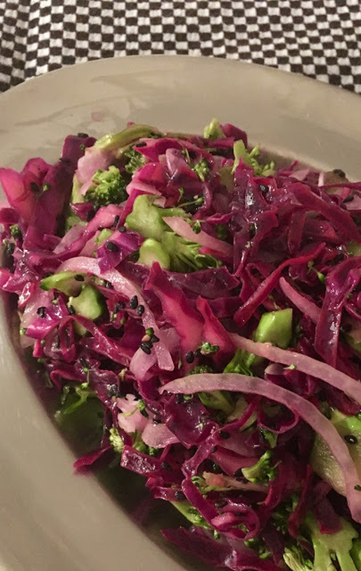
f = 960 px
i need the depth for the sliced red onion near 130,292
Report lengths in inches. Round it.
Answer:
Around 12in.
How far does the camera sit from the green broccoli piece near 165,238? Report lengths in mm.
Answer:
Around 312mm.
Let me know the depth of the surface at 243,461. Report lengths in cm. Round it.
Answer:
Around 29cm.
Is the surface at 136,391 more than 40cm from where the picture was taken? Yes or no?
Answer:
No.
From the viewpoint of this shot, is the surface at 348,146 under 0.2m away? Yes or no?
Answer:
No.
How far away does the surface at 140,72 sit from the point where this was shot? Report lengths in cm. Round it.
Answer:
Around 39cm.
